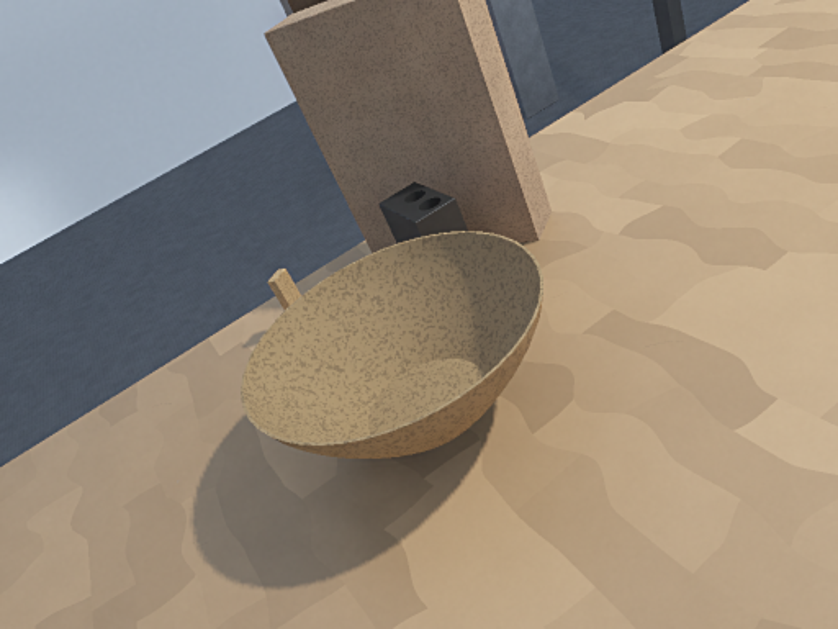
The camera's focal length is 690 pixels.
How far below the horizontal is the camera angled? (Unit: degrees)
About 31 degrees

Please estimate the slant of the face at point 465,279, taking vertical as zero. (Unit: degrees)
About 37 degrees

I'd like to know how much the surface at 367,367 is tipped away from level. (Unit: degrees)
About 45 degrees

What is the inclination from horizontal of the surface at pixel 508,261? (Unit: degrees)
About 61 degrees

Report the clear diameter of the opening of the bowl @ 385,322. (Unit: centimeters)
About 20.0 centimeters

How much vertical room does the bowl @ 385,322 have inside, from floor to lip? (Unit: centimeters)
About 7.1 centimeters

